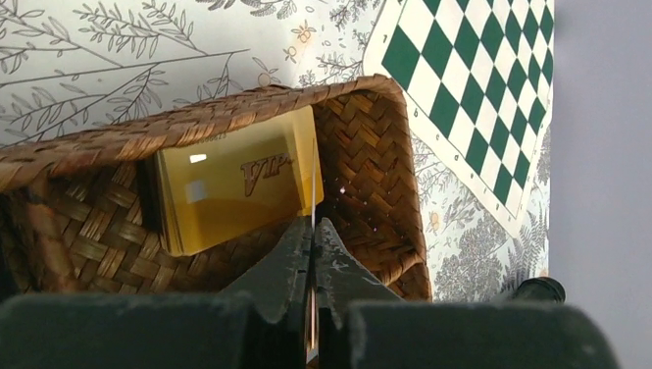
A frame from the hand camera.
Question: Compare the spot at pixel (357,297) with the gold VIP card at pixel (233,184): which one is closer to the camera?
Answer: The spot at pixel (357,297).

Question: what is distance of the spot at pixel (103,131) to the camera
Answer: About 15.4 cm.

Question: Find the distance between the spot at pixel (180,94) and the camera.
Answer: About 20.1 cm.

